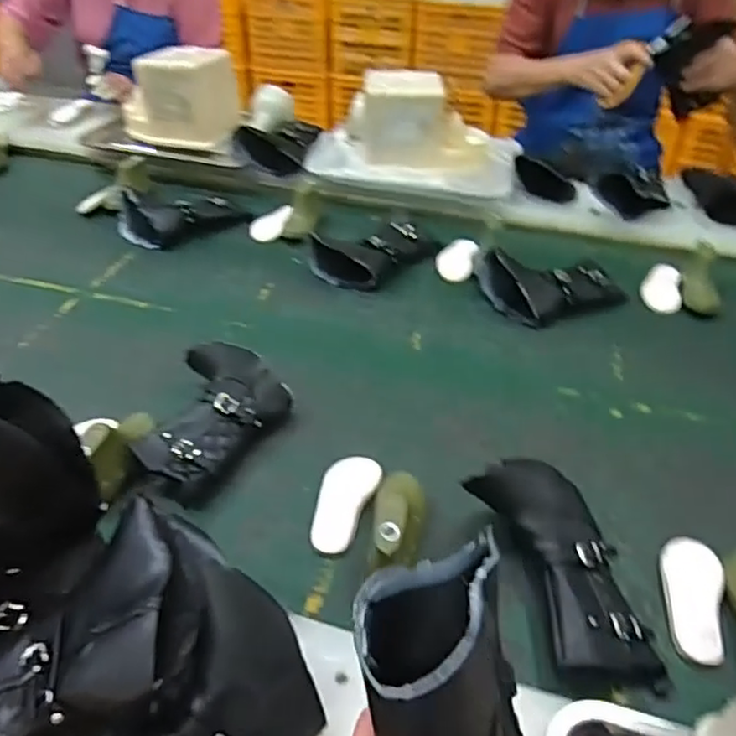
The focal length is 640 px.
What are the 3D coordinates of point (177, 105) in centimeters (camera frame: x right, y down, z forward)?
(-36.3, -50.0, 122.0)

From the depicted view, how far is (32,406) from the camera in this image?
1.415 ft

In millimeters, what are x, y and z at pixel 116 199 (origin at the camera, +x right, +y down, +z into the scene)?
(-465, -311, 1187)

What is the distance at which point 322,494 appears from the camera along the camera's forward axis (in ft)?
2.229

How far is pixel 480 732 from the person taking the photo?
246 millimetres

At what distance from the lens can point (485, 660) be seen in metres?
0.254

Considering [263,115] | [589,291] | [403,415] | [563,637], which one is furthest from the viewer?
[263,115]

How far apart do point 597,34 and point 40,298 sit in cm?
125.5

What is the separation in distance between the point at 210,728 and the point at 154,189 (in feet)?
3.605

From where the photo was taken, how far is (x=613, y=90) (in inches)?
49.00

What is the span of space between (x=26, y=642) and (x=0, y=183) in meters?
1.187

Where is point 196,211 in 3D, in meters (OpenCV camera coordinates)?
(-0.302, -0.276, 1.131)

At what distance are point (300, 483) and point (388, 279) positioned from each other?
1.431 ft

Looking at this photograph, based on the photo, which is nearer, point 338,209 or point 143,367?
point 143,367

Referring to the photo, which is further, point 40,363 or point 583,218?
point 583,218

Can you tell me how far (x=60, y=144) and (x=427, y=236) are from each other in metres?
0.917

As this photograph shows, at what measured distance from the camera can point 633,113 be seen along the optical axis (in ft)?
4.858

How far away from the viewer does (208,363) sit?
79.0 centimetres

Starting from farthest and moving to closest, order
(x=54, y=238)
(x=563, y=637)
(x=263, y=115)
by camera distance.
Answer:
(x=263, y=115)
(x=54, y=238)
(x=563, y=637)

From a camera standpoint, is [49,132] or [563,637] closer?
[563,637]

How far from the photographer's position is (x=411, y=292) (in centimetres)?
103.0

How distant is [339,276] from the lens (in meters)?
1.025

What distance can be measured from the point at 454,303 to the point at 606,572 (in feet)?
1.660
